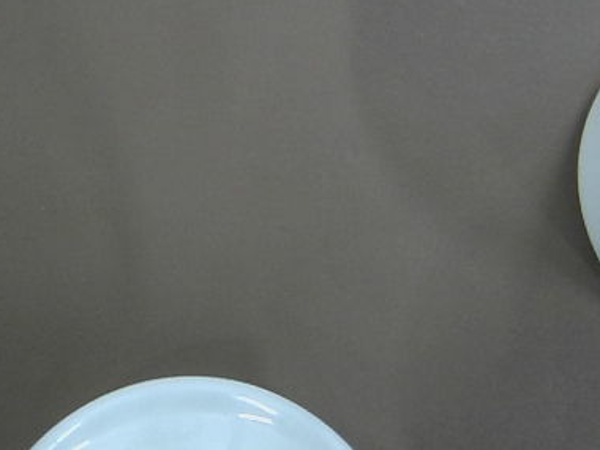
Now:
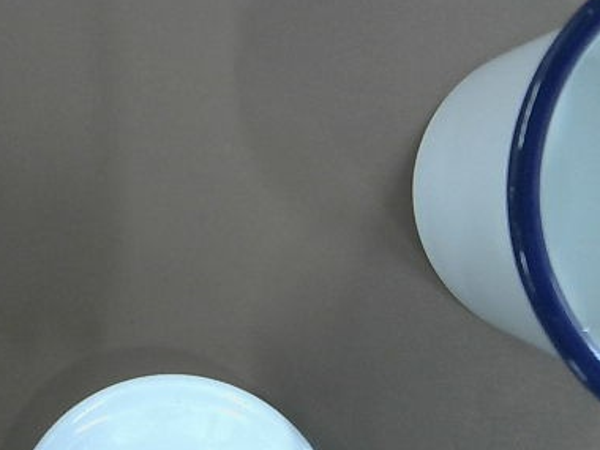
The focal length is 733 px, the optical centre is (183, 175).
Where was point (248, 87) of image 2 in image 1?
[370, 81]
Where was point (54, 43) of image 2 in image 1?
[130, 39]
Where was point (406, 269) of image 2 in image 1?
[582, 291]
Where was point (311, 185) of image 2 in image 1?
[457, 195]
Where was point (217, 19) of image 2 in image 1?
[325, 2]
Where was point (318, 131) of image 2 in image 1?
[458, 129]
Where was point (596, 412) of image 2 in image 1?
out of view
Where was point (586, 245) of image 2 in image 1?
out of view
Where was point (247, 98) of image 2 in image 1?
[369, 94]
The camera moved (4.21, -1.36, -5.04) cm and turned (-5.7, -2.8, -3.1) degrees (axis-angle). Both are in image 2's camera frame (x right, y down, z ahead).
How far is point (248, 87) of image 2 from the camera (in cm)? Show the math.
Same point in image 1: (370, 81)
Lens distortion: small
Without the rotation = (370, 81) rotated by (5.7, 2.8, 3.1) degrees = (419, 15)
Disparity in x = 419 - 248 = 171 px
Pixels from centre = 419 - 183 = 236 px
Depth = (focal length * move right - pixels from centre * move ahead) / disparity = (733 * 4.21 - 236 * (-5.04)) / 171 = (3085.93 - (-1189.44)) / 171 = 4275.37 / 171 = 25.0 cm
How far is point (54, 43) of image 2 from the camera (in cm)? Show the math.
Same point in image 1: (130, 39)
Lens distortion: small
Without the rotation = (130, 39) rotated by (5.7, 2.8, 3.1) degrees = (175, -39)
Disparity in x = 175 - 54 = 121 px
Pixels from centre = 175 - 183 = -8 px
Depth = (focal length * move right - pixels from centre * move ahead) / disparity = (733 * 4.21 - (-8) * (-5.04)) / 121 = (3085.93 - 40.32) / 121 = 3045.61 / 121 = 25.2 cm
